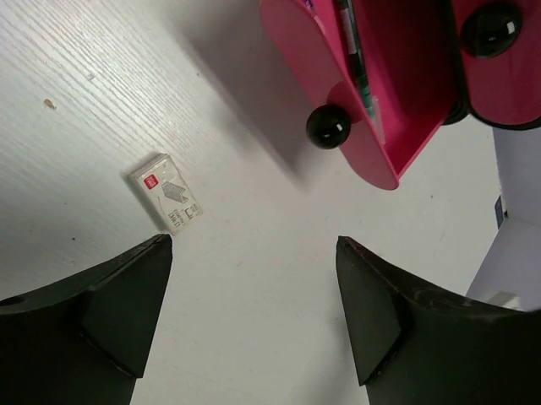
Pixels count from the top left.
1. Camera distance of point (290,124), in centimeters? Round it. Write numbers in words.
Thirty-two centimetres.
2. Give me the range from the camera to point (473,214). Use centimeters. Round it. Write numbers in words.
Sixty-eight centimetres.
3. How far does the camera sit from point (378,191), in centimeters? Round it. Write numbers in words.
Forty-four centimetres.
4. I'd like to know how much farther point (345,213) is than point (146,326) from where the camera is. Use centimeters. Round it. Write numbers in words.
Twenty-eight centimetres.
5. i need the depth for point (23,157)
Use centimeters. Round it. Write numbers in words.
Twenty centimetres.
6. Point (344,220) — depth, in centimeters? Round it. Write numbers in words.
Forty-one centimetres.
